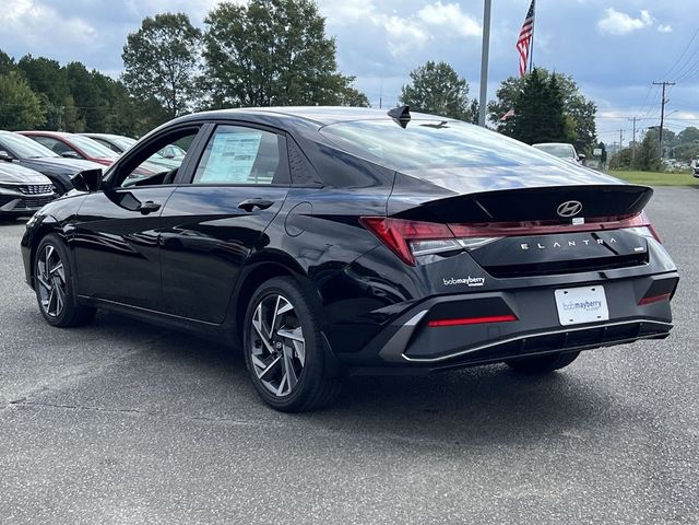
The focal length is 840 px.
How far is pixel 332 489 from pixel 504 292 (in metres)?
1.11

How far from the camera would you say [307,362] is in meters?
4.04

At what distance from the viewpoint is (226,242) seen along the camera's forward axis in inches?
177

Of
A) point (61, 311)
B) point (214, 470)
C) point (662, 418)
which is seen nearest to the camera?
point (214, 470)

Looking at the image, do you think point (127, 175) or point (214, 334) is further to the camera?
point (127, 175)

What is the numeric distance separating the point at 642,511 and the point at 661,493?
0.19 metres

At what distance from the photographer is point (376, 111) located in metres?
5.17

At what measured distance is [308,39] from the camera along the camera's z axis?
6788 cm

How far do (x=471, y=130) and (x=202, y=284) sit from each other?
5.99 ft

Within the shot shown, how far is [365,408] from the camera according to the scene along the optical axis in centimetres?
436

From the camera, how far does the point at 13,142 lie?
15.8m

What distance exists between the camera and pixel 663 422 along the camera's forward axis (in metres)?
4.12

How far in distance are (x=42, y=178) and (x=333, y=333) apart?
1130 centimetres

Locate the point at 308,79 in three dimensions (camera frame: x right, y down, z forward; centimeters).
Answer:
(-323, -1444, 6656)

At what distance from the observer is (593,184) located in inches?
153

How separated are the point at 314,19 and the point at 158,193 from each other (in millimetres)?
65844

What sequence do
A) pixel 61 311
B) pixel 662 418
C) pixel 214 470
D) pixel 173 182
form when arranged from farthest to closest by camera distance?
pixel 61 311, pixel 173 182, pixel 662 418, pixel 214 470

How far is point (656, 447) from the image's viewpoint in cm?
377

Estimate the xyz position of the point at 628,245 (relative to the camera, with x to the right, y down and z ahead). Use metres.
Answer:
(1.33, -0.08, 4.01)

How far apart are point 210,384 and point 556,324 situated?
207 centimetres

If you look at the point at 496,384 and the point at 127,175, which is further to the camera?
the point at 127,175

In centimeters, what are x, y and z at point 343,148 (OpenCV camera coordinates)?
(-3, -57, 424)

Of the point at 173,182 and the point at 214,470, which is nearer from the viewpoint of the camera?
the point at 214,470
